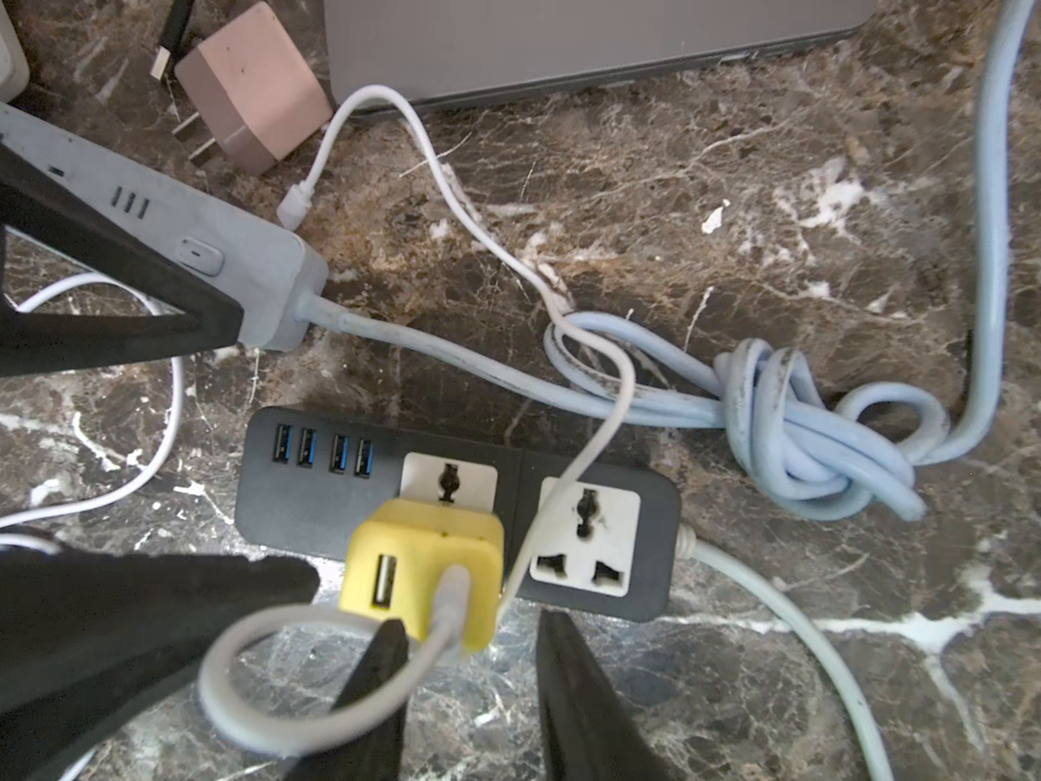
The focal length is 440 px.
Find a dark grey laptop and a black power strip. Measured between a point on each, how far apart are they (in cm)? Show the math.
Dark grey laptop: at (457, 53), depth ≈ 17.6 cm
Black power strip: at (323, 467), depth ≈ 16.0 cm
Gap in the image plane ≈ 16.0 cm
Depth gap = 17.6 - 16.0 = 1.6 cm
Distance = √(gap in the image plane² + depth gap²) = √(16.0² + 1.6²) = 16.1 cm
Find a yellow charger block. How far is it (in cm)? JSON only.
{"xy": [414, 538], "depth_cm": 11.2}
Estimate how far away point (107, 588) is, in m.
0.064
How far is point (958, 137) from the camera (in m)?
0.172
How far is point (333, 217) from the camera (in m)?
0.193
